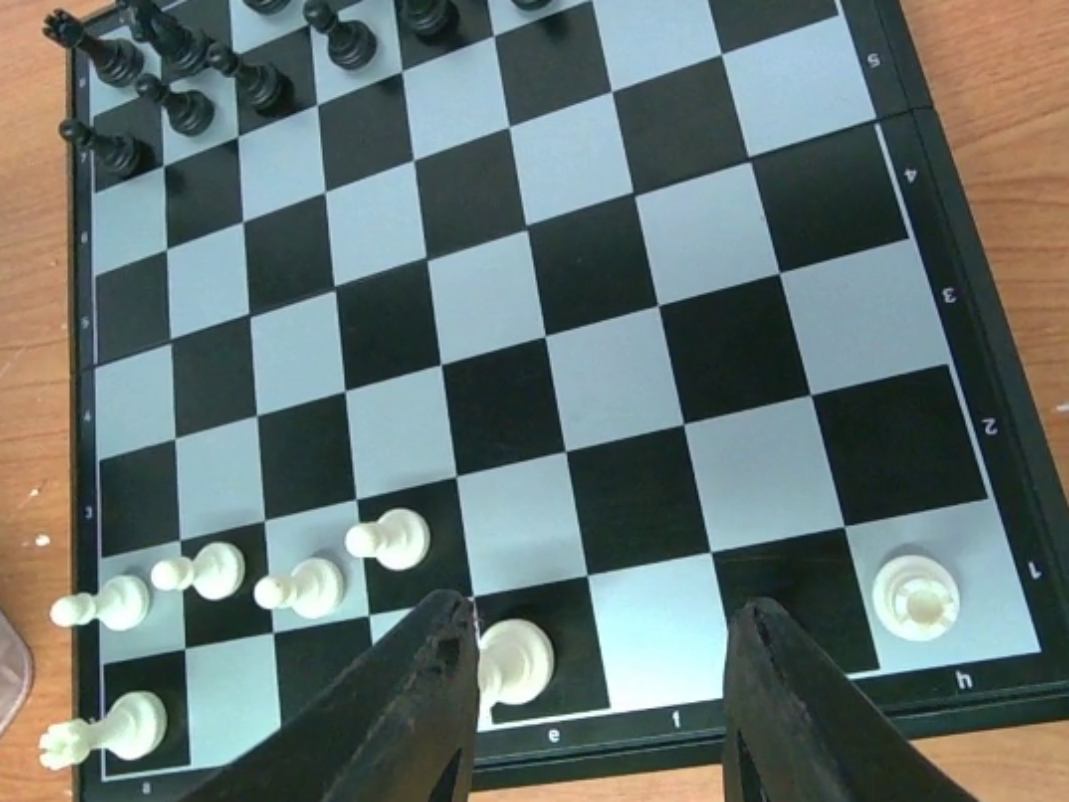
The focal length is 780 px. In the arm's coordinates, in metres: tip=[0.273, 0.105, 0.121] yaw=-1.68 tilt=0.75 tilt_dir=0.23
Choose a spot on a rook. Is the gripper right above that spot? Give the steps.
Rook: pixel (920, 594)
Spot straight below the gripper: (732, 582)
Offset right in the picture ≈ 0.039 m
Offset up in the picture ≈ -0.001 m
Picture right, in the arm's axes = (cos(yaw), sin(yaw)) = (cos(-1.68), sin(-1.68)) = (-0.109, -0.994)
Picture up, in the arm's axes = (-sin(yaw), cos(yaw)) = (0.994, -0.109)
Move = offset right × picture right + offset up × picture up = 0.039 × (-0.109, -0.994) + (-0.001) × (0.994, -0.109) = (-0.005, -0.039) m
New position = tip + move = (0.273, 0.105) + (-0.005, -0.039) = (0.268, 0.066) m
Distance to move = √((-0.005)² + (-0.039)²) = 0.039 m
Lined up (within 0.02 m)? 0.039 ≥ 0.02, so no
